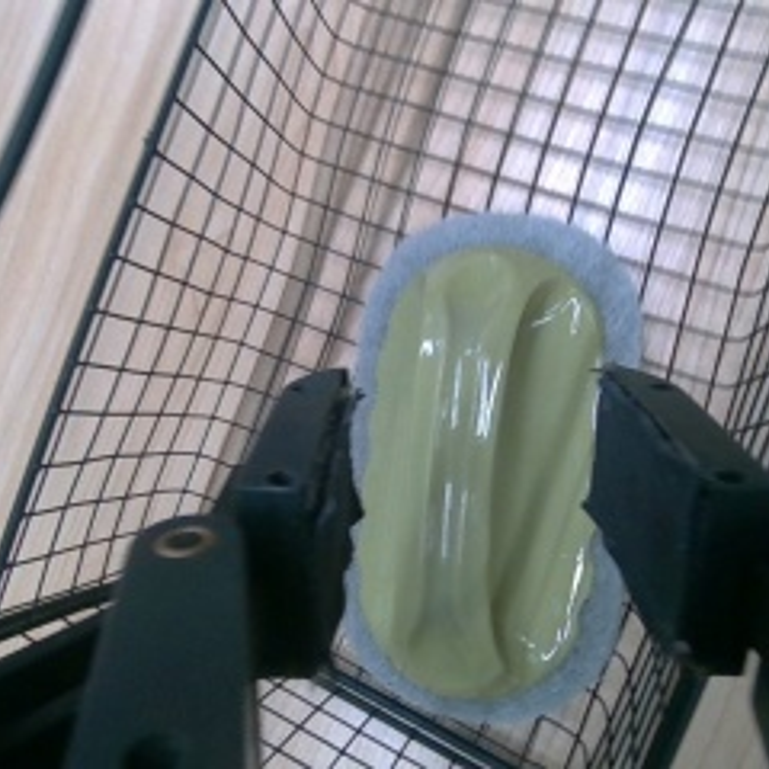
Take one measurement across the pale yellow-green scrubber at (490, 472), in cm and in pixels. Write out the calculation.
Real size: about 13.1 cm
Edge pixels: (474, 720), (507, 214)
Size in the image = sqrt((507 - 474)^2 + (720 - 214)^2) = 507 px
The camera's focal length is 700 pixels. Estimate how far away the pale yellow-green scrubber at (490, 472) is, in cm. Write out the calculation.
Depth = focal length * real size / size in the image = 700 * 13.1 / 507 = 18.1 cm
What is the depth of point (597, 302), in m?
0.178
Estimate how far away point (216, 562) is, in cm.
6.9
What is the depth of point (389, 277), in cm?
19.8
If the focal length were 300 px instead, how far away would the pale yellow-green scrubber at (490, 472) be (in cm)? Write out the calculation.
Depth = focal length * real size / size in the image = 300 * 13.1 / 507 = 7.8 cm
